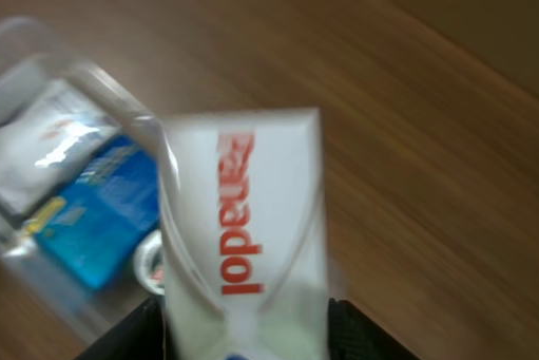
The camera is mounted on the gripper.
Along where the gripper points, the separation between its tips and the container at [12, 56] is 22.6 centimeters.
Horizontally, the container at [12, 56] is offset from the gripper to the left.
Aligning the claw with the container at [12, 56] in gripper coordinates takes 20.1 centimeters to the left and 5.4 centimeters up.
